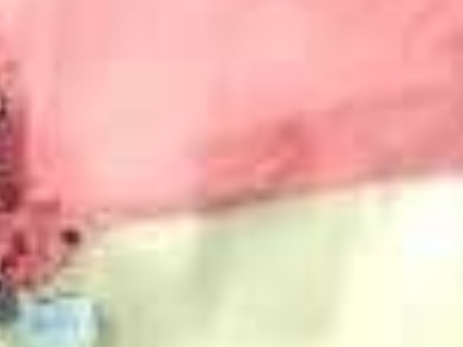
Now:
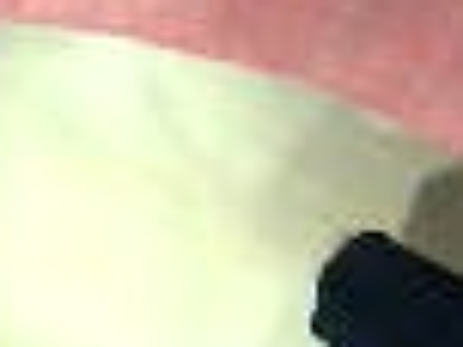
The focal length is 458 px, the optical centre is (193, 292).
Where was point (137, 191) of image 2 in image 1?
[239, 311]
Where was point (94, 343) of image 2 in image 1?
out of view
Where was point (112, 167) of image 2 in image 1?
[232, 305]
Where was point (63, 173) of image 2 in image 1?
[217, 309]
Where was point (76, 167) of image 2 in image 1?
[221, 306]
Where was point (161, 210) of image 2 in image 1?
[247, 315]
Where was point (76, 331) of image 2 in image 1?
out of view
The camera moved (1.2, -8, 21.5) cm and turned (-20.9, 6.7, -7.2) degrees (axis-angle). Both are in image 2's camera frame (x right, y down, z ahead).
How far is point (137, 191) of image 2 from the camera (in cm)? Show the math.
Match in image 1: (239, 311)
Lens distortion: small
Corrected for the turn = (239, 311) rotated by (20.9, -6.7, 7.2) degrees = (194, 142)
Parallax in x = 194 - 137 = 57 px
Pixels from centre = 194 - 193 = 1 px
Depth = (focal length * move right - pixels from centre * move ahead) / parallax = (458 * 1.2 - 1 * 21.5) / 57 = (549.6 - 21.5) / 57 = 528.1 / 57 = 9.3 cm
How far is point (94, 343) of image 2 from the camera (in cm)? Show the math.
Match in image 1: out of view, so can't triangulate
Estimated depth: about 12.2 cm
